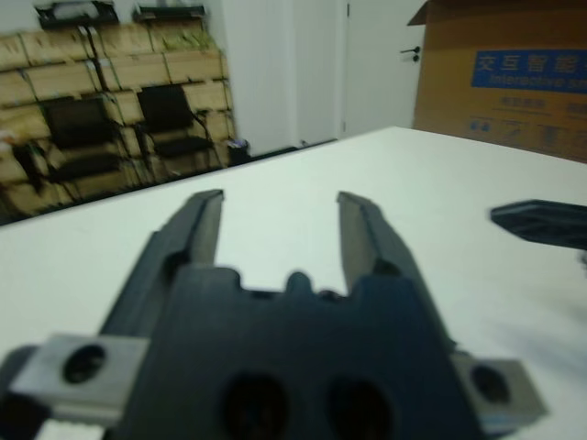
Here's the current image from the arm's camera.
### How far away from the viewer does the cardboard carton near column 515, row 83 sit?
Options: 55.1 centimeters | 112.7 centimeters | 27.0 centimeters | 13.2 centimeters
112.7 centimeters

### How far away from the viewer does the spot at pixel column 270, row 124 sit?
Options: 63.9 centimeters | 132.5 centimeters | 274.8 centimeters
274.8 centimeters

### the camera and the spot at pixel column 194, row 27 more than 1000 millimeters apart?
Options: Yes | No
Yes

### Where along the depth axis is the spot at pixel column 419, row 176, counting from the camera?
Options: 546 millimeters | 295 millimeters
546 millimeters

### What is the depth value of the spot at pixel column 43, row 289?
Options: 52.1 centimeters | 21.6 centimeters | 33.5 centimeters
33.5 centimeters

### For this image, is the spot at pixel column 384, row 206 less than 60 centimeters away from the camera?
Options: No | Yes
Yes

